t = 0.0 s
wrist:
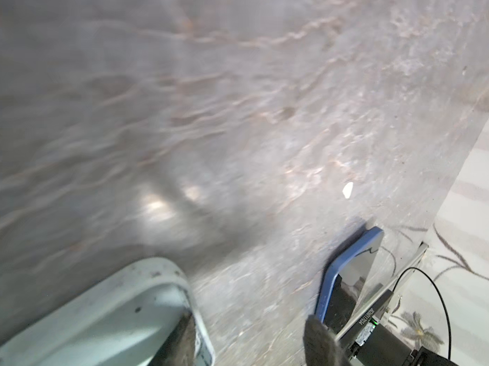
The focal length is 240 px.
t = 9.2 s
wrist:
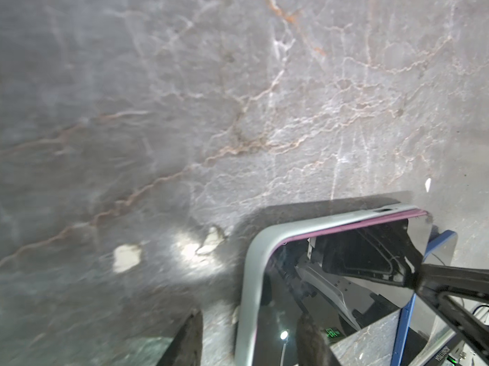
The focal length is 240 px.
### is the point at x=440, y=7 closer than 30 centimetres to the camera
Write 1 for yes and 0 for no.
1

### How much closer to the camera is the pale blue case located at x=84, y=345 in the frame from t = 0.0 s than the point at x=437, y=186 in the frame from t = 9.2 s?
13.6 centimetres

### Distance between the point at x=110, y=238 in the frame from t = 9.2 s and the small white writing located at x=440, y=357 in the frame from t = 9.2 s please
Approx. 47.0 centimetres

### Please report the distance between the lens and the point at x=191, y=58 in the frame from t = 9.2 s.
Approx. 7.3 centimetres

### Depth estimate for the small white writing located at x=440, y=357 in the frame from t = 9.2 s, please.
Approx. 33.1 centimetres

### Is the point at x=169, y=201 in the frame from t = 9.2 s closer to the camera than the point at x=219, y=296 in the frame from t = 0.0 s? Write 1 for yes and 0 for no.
1

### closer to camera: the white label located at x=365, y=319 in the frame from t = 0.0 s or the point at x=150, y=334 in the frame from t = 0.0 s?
The point at x=150, y=334 in the frame from t = 0.0 s

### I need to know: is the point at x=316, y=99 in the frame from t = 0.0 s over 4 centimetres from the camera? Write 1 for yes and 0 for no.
1

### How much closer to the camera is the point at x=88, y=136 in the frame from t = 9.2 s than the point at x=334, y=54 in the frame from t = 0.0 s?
2.7 centimetres

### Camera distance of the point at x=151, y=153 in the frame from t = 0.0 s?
Approx. 6.1 centimetres

